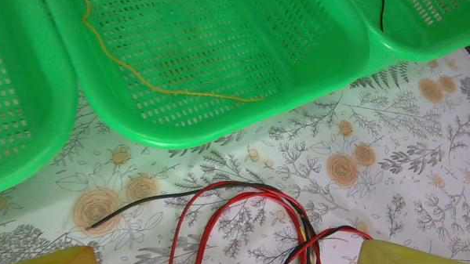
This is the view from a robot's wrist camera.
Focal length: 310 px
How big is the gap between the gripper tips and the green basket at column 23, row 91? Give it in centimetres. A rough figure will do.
28 centimetres

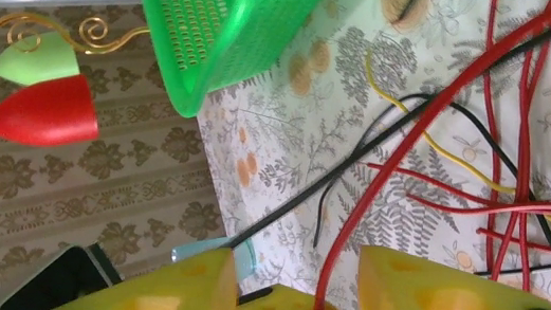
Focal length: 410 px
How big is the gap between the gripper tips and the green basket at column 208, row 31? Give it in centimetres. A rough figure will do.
40 centimetres

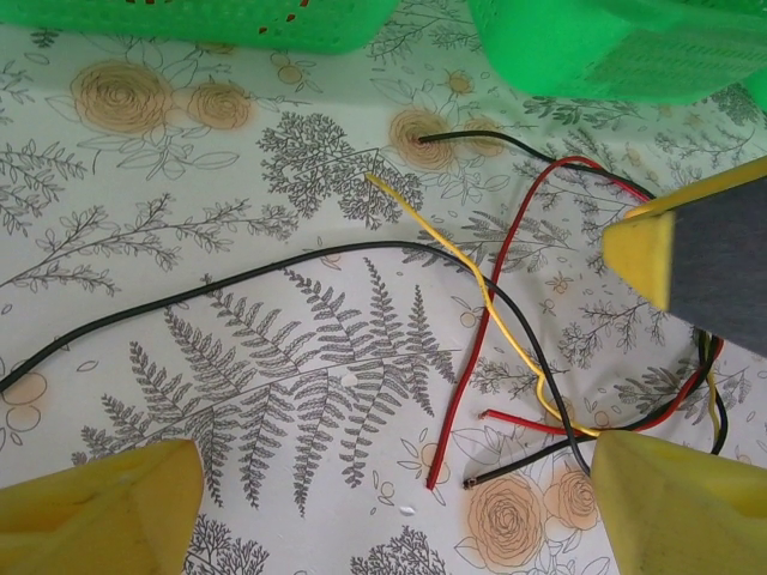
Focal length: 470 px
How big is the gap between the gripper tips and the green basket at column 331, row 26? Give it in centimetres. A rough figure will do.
21 centimetres

